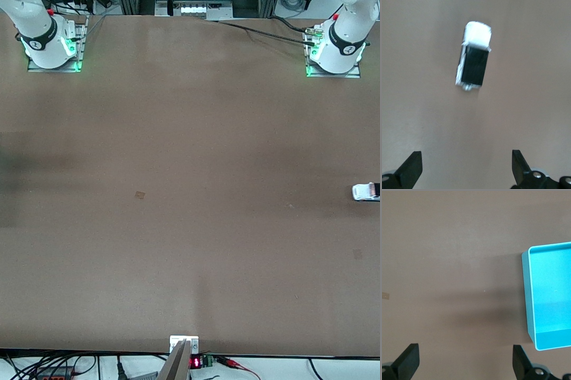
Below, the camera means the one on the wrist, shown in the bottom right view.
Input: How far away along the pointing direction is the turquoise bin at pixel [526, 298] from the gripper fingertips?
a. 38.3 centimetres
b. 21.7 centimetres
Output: a. 38.3 centimetres
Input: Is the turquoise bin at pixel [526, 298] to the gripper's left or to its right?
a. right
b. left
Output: a. right
